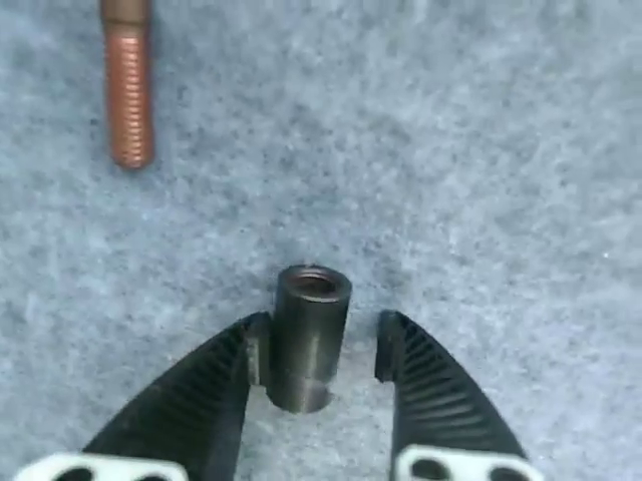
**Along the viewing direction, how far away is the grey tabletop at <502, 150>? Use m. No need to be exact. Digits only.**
0.10

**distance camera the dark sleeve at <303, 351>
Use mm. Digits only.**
103

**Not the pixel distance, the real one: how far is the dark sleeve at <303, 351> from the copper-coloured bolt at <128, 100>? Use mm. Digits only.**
65

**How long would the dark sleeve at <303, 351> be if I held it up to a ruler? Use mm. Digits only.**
36

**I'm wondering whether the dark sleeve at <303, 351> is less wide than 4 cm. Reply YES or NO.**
YES

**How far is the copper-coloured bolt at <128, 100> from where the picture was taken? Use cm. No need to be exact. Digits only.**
9

